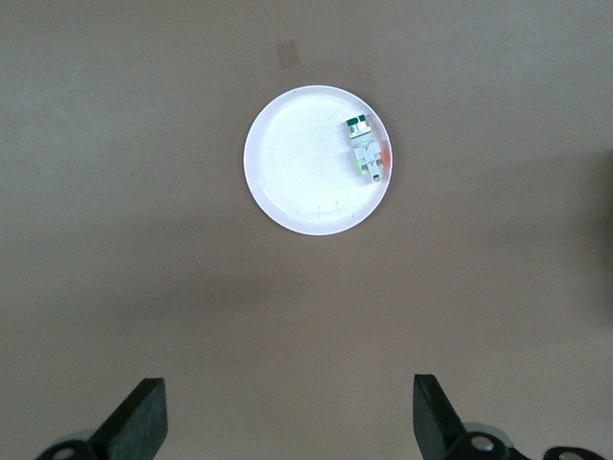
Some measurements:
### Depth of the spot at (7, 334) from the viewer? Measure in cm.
About 62.1 cm from the camera.

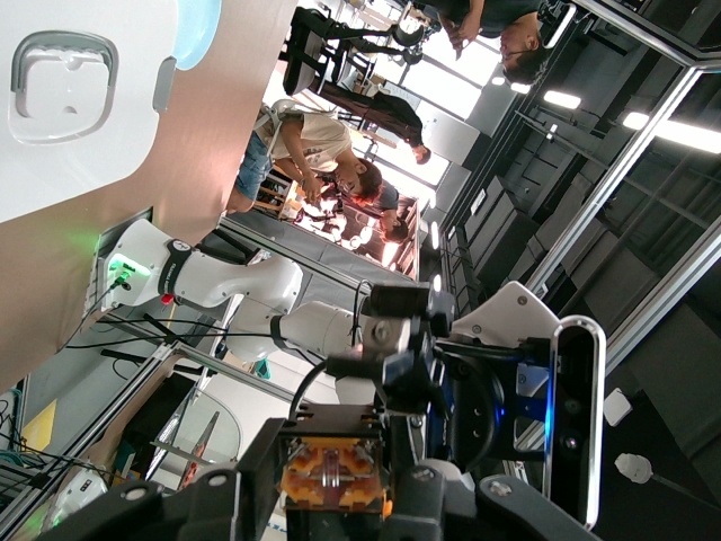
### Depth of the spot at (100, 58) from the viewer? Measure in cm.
About 40.6 cm from the camera.

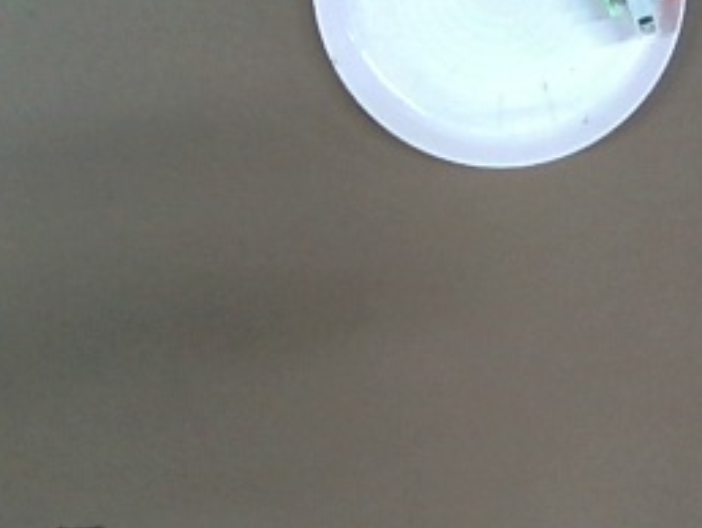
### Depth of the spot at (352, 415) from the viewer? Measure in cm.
About 61.3 cm from the camera.

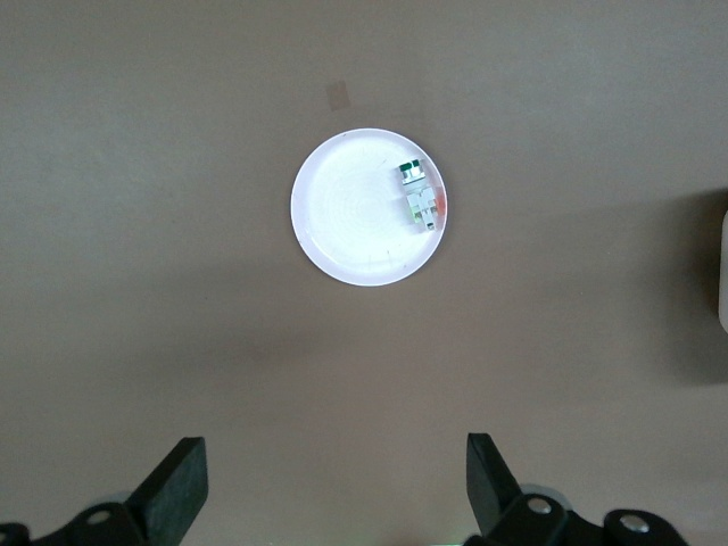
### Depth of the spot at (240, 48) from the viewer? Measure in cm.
About 49.7 cm from the camera.

